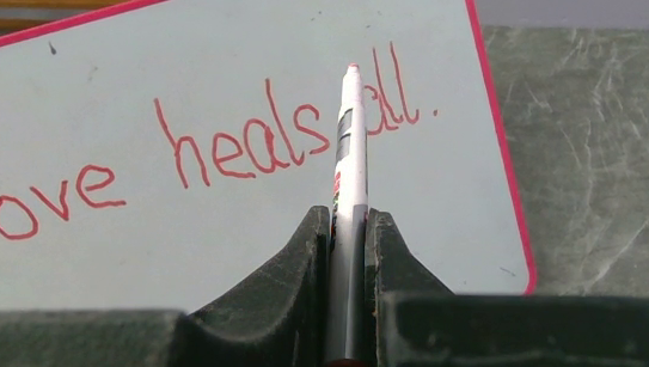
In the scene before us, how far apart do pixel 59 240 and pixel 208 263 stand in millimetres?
99

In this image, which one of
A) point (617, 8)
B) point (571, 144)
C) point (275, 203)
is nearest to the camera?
point (275, 203)

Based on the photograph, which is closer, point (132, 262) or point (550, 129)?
point (132, 262)

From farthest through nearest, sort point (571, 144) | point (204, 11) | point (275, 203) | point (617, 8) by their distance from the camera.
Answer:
point (617, 8), point (571, 144), point (275, 203), point (204, 11)

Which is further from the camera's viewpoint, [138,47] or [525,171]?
[525,171]

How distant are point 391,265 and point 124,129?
29.6 centimetres

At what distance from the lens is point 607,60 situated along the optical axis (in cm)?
58.1

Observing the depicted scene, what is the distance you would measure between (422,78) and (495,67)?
0.295 m

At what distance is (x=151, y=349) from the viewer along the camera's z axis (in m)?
0.037

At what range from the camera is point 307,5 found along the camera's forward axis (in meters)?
0.344

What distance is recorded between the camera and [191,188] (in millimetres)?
367

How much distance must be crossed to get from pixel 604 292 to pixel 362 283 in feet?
1.275

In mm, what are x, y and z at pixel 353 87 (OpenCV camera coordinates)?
(11, -35, 189)

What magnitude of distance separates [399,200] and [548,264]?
0.564ft

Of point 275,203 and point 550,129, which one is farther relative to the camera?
point 550,129

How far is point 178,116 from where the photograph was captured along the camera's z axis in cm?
35.6

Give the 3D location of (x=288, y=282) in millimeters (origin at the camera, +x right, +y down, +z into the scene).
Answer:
(-6, 18, 96)

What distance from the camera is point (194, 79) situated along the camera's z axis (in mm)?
351

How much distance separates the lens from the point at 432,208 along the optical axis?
0.382m

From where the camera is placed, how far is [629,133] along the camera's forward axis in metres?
0.514

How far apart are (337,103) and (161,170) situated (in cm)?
12.7

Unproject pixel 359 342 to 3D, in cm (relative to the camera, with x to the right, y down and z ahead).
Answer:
(0.7, 3.1, 10.3)

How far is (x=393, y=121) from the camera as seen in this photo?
36.5 centimetres
